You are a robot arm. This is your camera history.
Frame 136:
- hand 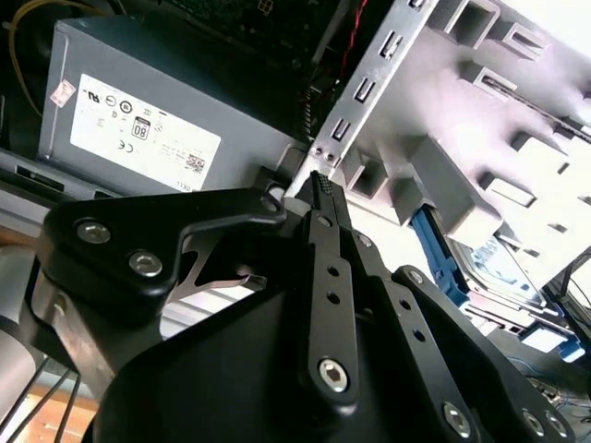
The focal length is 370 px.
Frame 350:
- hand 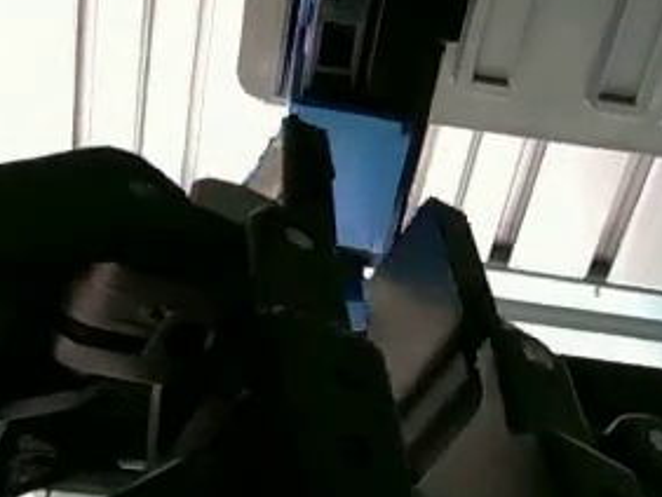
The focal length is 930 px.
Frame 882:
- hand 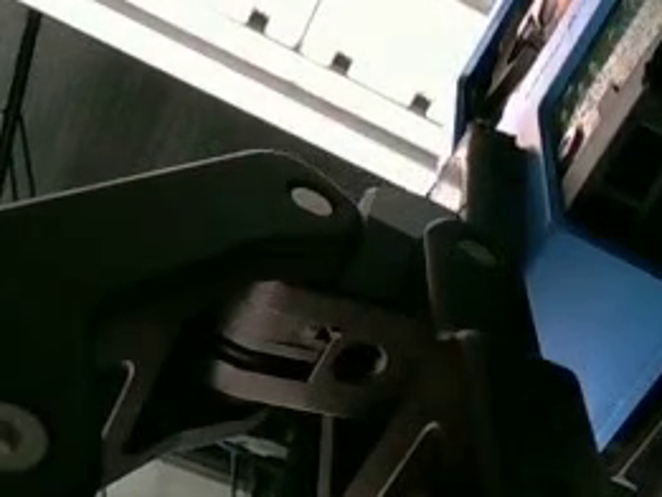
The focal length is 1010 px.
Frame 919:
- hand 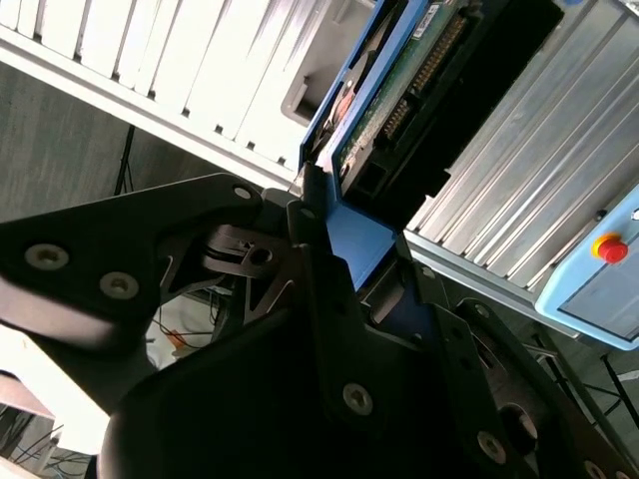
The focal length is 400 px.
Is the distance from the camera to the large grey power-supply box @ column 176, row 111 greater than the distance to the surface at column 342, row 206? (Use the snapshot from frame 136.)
Yes
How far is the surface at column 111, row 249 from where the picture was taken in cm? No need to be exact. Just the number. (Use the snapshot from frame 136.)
7
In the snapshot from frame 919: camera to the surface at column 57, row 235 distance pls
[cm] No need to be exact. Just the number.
7
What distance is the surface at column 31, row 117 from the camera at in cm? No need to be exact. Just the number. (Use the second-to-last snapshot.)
138
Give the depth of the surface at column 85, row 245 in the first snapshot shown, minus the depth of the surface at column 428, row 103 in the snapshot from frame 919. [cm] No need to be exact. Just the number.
-4
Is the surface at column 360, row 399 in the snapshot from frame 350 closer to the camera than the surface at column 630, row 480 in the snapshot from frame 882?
Yes
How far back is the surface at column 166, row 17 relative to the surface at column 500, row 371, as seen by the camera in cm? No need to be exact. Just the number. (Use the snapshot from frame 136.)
20
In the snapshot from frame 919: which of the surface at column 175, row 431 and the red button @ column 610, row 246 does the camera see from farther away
red button @ column 610, row 246
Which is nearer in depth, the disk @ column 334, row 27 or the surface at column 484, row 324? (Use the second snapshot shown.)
surface at column 484, row 324
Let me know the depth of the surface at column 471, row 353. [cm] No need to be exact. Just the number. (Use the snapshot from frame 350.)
12
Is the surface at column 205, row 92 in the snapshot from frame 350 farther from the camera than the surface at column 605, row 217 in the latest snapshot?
No
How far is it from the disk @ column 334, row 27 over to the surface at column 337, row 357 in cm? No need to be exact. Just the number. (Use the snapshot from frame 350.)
8
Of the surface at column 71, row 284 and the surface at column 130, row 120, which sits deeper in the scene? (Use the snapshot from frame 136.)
surface at column 130, row 120
